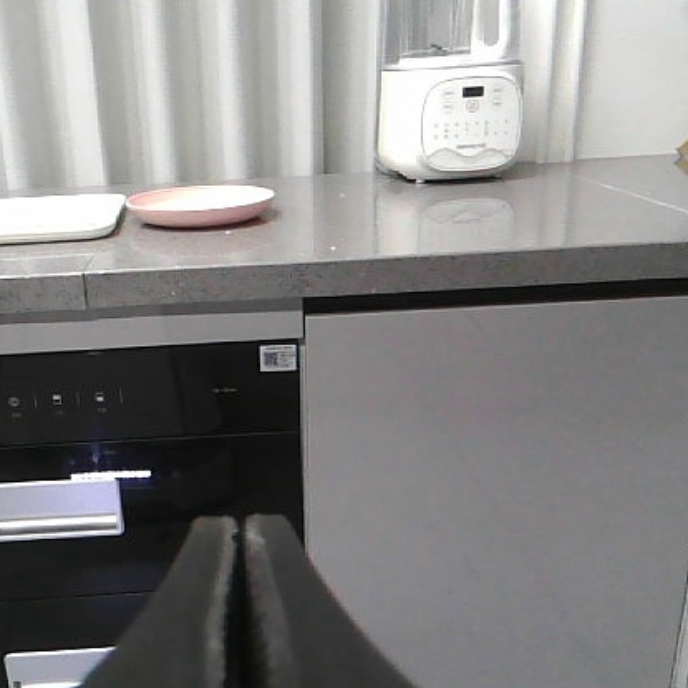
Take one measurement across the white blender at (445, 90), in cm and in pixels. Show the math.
Real size ≈ 20.9 cm
Edges: (380, 90), (521, 90)
Size in the image = 521 - 380 = 141 px
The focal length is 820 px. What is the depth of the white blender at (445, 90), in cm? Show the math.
Depth = focal length * real size / size in the image = 820 * 20.9 / 141 = 121.5 cm
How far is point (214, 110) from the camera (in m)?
1.408
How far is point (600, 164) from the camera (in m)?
1.360
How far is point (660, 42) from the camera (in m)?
1.365
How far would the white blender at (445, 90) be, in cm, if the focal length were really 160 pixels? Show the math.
Depth = focal length * real size / size in the image = 160 * 20.9 / 141 = 23.7 cm
